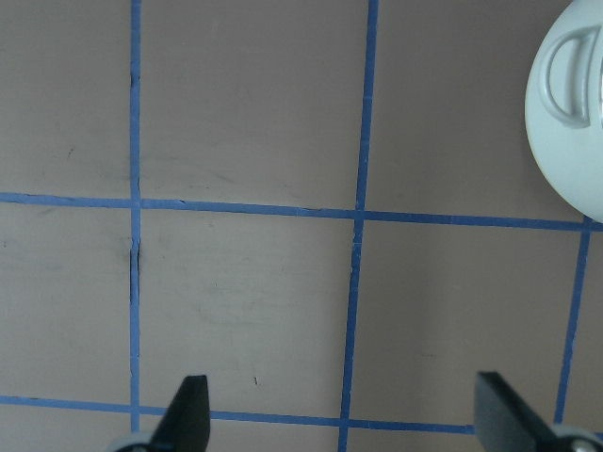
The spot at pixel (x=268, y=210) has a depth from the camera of 46.6 cm.
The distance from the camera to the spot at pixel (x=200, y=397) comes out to 13.4 cm.
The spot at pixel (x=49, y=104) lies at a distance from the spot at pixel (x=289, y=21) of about 26.7 cm.
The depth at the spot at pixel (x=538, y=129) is 39.6 cm.
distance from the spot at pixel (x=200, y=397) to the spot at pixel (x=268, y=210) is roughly 33.9 cm
